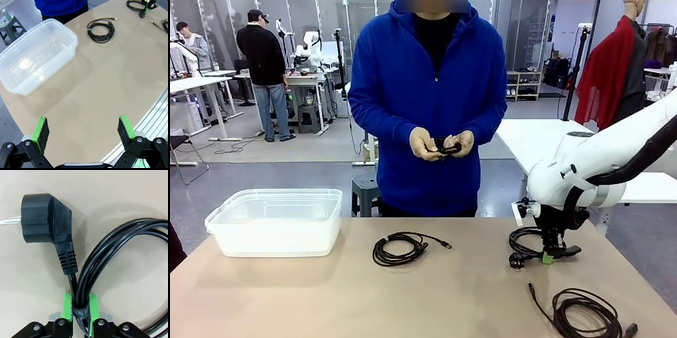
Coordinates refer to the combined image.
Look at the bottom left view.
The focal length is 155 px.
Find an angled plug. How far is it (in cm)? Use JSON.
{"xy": [46, 215], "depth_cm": 9.6}
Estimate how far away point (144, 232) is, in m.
0.127
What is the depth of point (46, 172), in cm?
11.2
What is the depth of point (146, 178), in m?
0.114
